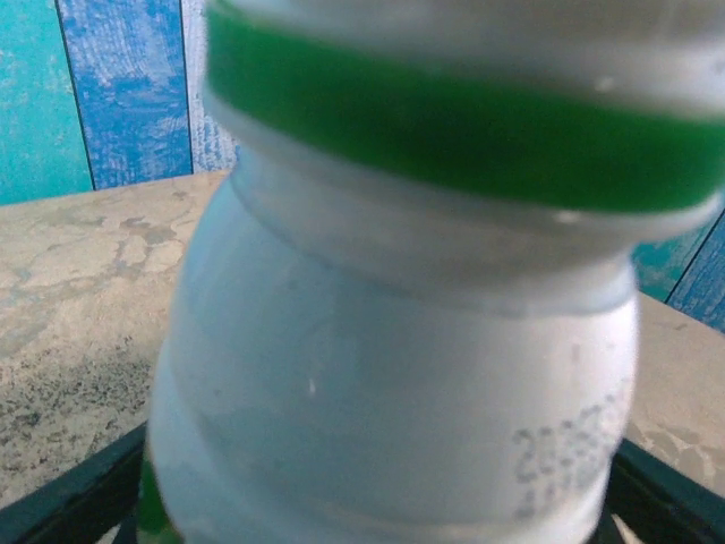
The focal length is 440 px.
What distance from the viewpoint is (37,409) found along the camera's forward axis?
0.208 meters

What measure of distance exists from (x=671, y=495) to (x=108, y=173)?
46.3 cm

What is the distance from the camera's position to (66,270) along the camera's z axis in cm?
29.5

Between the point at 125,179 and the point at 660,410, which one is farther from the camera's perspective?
the point at 125,179

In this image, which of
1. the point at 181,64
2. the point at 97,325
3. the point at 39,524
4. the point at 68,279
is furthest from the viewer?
the point at 181,64

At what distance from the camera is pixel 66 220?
0.345 m

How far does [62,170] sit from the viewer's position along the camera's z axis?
0.381m

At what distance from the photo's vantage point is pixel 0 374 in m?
0.221

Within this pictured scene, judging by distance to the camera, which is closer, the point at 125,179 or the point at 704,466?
the point at 704,466

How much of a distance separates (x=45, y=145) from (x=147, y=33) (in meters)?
0.128

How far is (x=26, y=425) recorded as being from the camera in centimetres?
20.1

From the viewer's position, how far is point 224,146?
47.9 cm

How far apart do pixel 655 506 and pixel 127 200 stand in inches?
16.51

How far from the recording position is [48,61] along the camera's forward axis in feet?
1.117

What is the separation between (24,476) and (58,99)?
11.97 inches

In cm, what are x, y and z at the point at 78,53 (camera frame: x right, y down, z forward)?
(-23.0, -17.6, 35.1)

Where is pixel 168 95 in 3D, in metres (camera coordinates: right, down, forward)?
(-0.185, -0.166, 0.413)

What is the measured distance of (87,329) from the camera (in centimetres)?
25.5

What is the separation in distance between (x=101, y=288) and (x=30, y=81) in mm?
188

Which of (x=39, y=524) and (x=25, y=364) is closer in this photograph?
(x=39, y=524)

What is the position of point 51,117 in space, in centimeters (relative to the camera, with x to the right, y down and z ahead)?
(-25.6, -12.7, 35.8)

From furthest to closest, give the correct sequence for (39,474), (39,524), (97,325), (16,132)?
(16,132), (97,325), (39,474), (39,524)

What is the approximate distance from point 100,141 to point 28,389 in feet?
0.844
